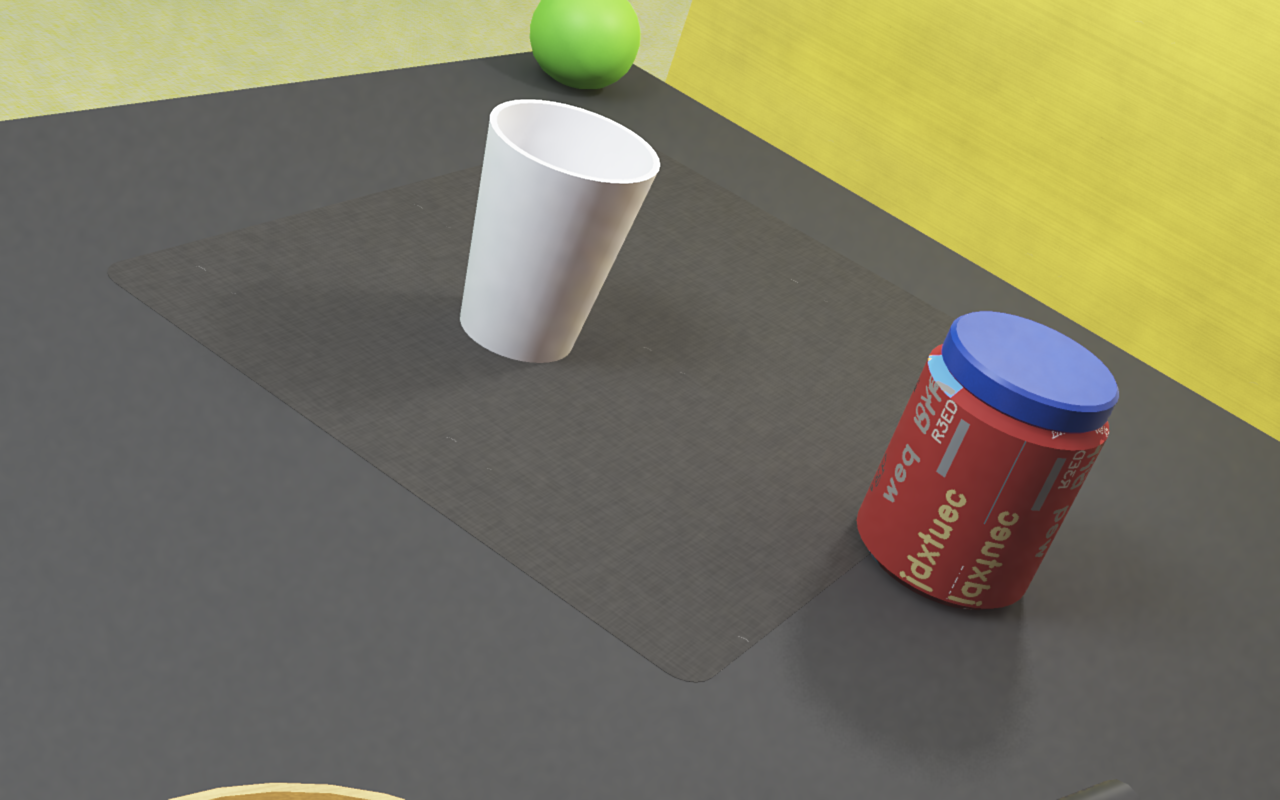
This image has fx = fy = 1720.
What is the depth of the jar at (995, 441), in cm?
79.6
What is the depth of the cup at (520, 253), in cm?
87.3
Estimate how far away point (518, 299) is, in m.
0.846
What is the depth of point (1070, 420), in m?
0.745
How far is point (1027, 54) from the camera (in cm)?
124.9
